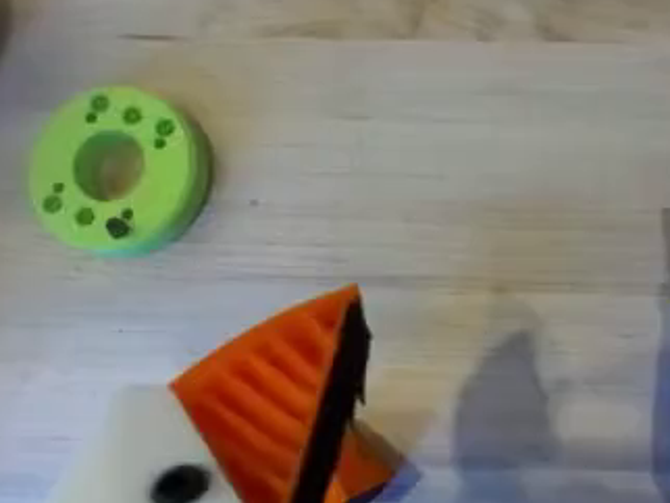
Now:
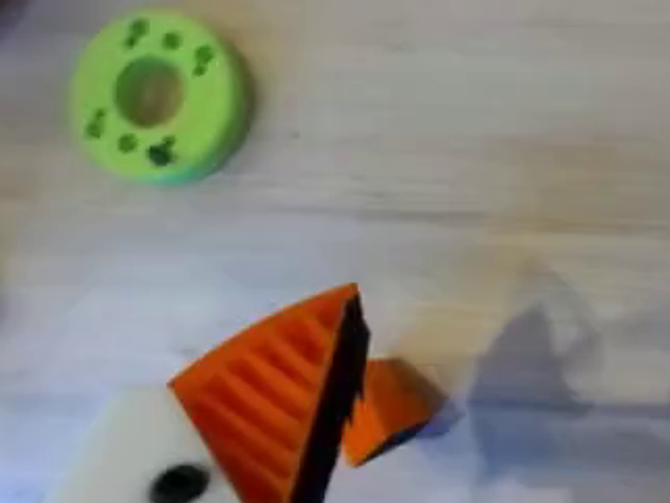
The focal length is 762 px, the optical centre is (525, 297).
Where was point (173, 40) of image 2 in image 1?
[134, 114]
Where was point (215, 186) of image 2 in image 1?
[173, 255]
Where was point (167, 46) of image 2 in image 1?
[127, 120]
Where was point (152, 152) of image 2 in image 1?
[111, 224]
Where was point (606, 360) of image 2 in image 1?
[564, 414]
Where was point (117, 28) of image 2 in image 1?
[77, 103]
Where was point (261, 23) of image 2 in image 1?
[219, 98]
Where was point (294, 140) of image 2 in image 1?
[252, 209]
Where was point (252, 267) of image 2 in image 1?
[212, 334]
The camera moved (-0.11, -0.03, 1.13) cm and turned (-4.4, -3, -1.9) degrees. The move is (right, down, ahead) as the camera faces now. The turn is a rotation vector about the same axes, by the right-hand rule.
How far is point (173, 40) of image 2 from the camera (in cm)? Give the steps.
Match in image 1: (134, 114)
Lens distortion: small
Corrected for the turn = (134, 114) rotated by (4.4, 3, 1.9) degrees = (182, 44)
Disparity in x = 182 - 173 = 9 px, too small to triangulate
Depth by eye ≈ 39.8 cm
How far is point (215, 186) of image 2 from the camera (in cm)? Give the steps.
Match in image 1: (173, 255)
Lens distortion: small
Corrected for the turn = (173, 255) rotated by (4.4, 3, 1.9) degrees = (220, 187)
Disparity in x = 220 - 215 = 5 px, too small to triangulate
Depth by eye ≈ 40.8 cm
